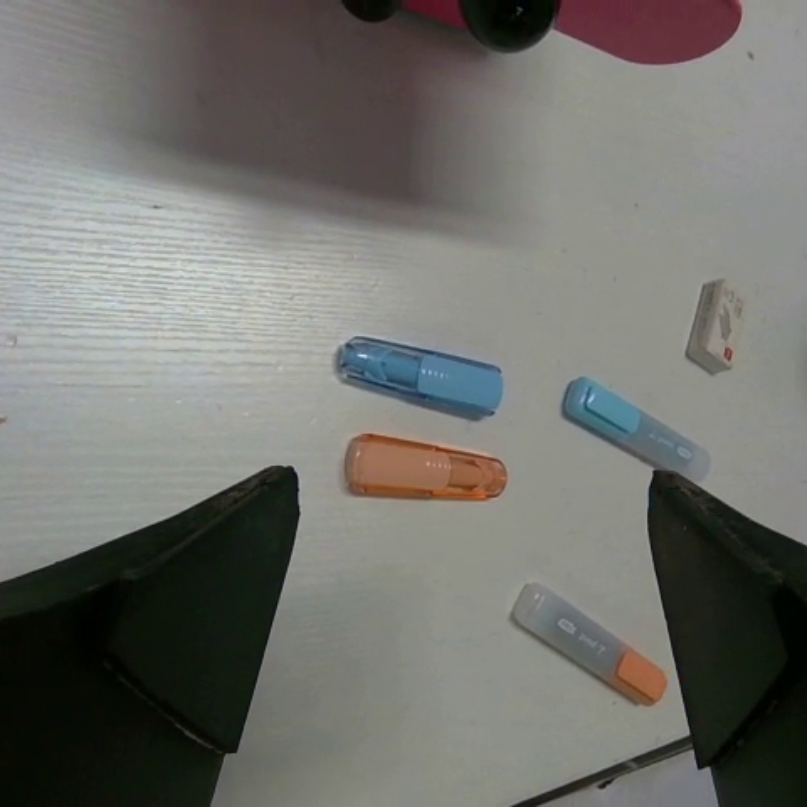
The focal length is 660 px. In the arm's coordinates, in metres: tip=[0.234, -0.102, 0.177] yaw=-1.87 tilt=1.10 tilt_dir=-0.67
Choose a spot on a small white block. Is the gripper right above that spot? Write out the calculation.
Small white block: pixel (720, 311)
Going straight down, the gripper lands at: (263, 479)
Offset right in the picture ~ 0.284 m
Offset up in the picture ~ 0.108 m
Picture right, in the arm's axes = (cos(yaw), sin(yaw)) = (cos(-1.87), sin(-1.87)) = (-0.295, -0.956)
Picture up, in the arm's axes = (-sin(yaw), cos(yaw)) = (0.956, -0.295)
Move = offset right * picture right + offset up * picture up = 0.284 * (-0.295, -0.956) + 0.108 * (0.956, -0.295) = (0.019, -0.303) m
Goal = tip + move = (0.234, -0.102) + (0.019, -0.303) = (0.253, -0.405) m
Distance to move = sqrt(0.019**2 + (-0.303)**2) = 0.304 m
Lined up (within 0.02 m)? 0.304 >= 0.02, so no
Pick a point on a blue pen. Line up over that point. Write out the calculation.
Blue pen: pixel (604, 412)
Going straight down, the gripper lands at: (263, 479)
Offset right in the picture ~ 0.183 m
Offset up in the picture ~ 0.037 m
Picture right, in the arm's axes = (cos(yaw), sin(yaw)) = (cos(-1.87), sin(-1.87)) = (-0.295, -0.956)
Picture up, in the arm's axes = (-sin(yaw), cos(yaw)) = (0.956, -0.295)
Move = offset right * picture right + offset up * picture up = 0.183 * (-0.295, -0.956) + 0.037 * (0.956, -0.295) = (-0.019, -0.186) m
Goal = tip + move = (0.234, -0.102) + (-0.019, -0.186) = (0.215, -0.288) m
Distance to move = sqrt((-0.019)**2 + (-0.186)**2) = 0.187 m
Lined up to begin with (within 0.02 m)? 0.187 >= 0.02, so no
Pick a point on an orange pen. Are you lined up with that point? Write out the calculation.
Orange pen: pixel (384, 466)
Going straight down, the gripper lands at: (263, 479)
Offset right in the picture ~ 0.050 m
Offset up in the picture ~ 0.006 m
Picture right, in the arm's axes = (cos(yaw), sin(yaw)) = (cos(-1.87), sin(-1.87)) = (-0.295, -0.956)
Picture up, in the arm's axes = (-sin(yaw), cos(yaw)) = (0.956, -0.295)
Move = offset right * picture right + offset up * picture up = 0.050 * (-0.295, -0.956) + 0.006 * (0.956, -0.295) = (-0.009, -0.050) m
Goal = tip + move = (0.234, -0.102) + (-0.009, -0.050) = (0.225, -0.152) m
Distance to move = sqrt((-0.009)**2 + (-0.050)**2) = 0.051 m
Lined up (within 0.02 m)? 0.051 >= 0.02, so no
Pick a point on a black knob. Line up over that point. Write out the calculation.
Black knob: pixel (508, 26)
Going straight down, the gripper lands at: (263, 479)
Offset right in the picture ~ 0.023 m
Offset up in the picture ~ 0.132 m
Picture right, in the arm's axes = (cos(yaw), sin(yaw)) = (cos(-1.87), sin(-1.87)) = (-0.295, -0.956)
Picture up, in the arm's axes = (-sin(yaw), cos(yaw)) = (0.956, -0.295)
Move = offset right * picture right + offset up * picture up = 0.023 * (-0.295, -0.956) + 0.132 * (0.956, -0.295) = (0.119, -0.061) m
Goal = tip + move = (0.234, -0.102) + (0.119, -0.061) = (0.353, -0.163) m
Distance to move = sqrt(0.119**2 + (-0.061)**2) = 0.134 m
Lined up to begin with (within 0.02 m)? 0.134 >= 0.02, so no
